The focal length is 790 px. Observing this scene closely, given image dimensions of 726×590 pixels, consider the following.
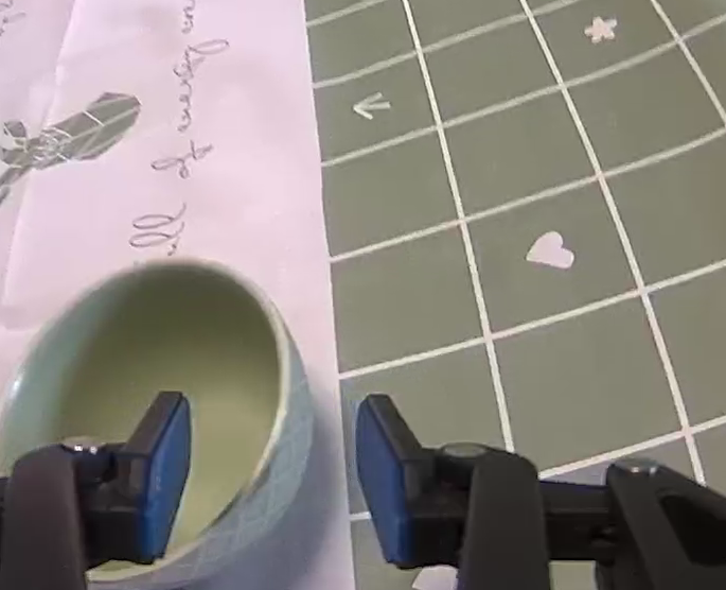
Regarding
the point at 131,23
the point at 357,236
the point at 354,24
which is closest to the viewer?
the point at 357,236

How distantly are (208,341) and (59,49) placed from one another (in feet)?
0.973

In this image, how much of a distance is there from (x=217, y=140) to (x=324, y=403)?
0.470ft

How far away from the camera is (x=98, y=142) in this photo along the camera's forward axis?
0.373 m

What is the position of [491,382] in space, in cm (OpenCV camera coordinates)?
(3.8, 2.6, 23.5)

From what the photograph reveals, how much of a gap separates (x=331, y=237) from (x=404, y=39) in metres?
0.104

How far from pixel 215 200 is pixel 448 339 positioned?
4.86 inches

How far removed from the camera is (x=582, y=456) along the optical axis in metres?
0.212

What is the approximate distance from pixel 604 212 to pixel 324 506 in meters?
0.128

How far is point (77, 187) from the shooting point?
1.178ft

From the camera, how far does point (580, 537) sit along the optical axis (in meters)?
0.089

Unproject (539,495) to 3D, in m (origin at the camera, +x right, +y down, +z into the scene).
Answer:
(0.021, 0.023, 0.088)

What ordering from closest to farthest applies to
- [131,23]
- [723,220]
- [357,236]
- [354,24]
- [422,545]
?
[422,545]
[723,220]
[357,236]
[354,24]
[131,23]

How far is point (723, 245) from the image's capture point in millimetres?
228

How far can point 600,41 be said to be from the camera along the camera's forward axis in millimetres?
291

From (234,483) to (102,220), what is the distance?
0.510 feet

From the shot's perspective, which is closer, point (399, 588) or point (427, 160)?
point (399, 588)

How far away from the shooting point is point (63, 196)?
0.358 meters

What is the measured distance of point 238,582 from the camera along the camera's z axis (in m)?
0.226

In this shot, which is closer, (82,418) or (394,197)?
(82,418)

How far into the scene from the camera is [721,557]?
0.076m

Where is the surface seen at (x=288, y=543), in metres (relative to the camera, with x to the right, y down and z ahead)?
(-0.021, 0.074, 0.228)

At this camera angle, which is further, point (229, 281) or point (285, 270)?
point (285, 270)
